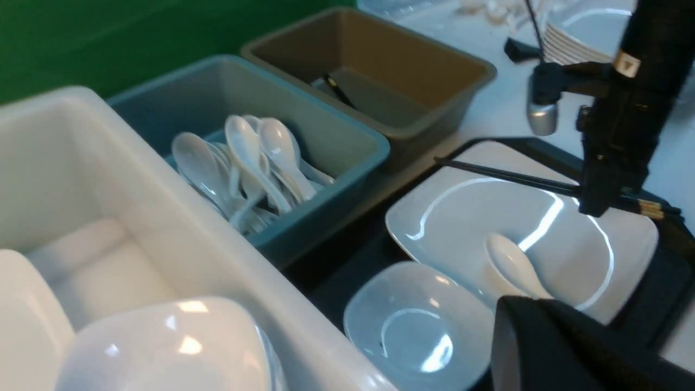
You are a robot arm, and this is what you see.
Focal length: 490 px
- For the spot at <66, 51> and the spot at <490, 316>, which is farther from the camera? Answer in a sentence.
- The spot at <66, 51> is further.
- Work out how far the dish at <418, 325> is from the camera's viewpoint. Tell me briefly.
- 47.7cm.
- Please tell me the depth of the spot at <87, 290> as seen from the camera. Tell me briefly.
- About 50.5cm from the camera.
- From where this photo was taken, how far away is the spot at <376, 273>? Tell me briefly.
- Around 52.5cm.
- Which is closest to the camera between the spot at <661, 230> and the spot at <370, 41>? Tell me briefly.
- the spot at <661, 230>
